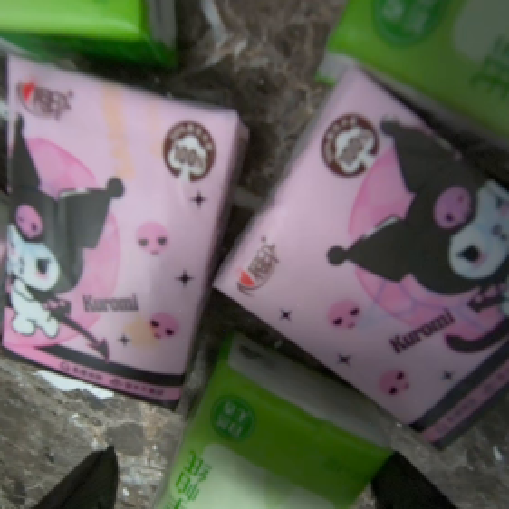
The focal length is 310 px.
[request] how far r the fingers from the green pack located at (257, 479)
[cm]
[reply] 0.9 cm.
